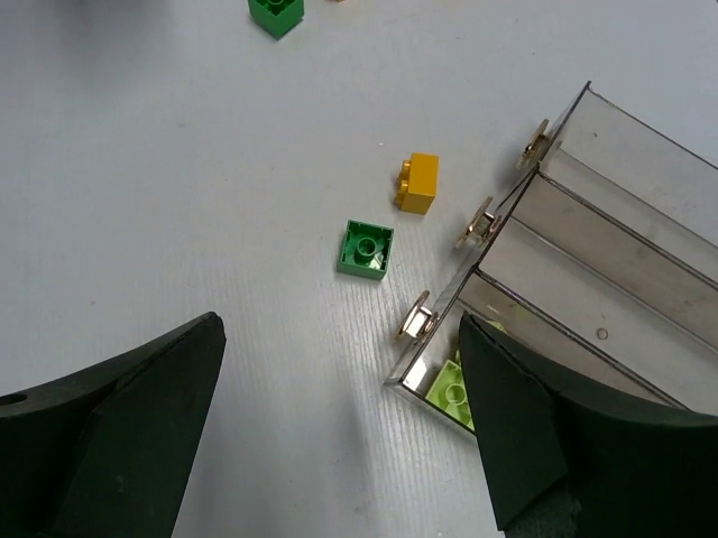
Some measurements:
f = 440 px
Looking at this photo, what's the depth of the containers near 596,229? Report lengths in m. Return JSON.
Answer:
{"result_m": 0.283}
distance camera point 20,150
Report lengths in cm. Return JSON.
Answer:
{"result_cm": 31.6}
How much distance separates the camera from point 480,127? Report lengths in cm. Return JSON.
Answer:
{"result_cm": 35.1}
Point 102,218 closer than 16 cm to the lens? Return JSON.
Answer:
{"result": false}
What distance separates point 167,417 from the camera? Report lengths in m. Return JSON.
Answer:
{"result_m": 0.106}
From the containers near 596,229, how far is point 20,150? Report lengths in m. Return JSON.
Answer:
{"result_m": 0.406}
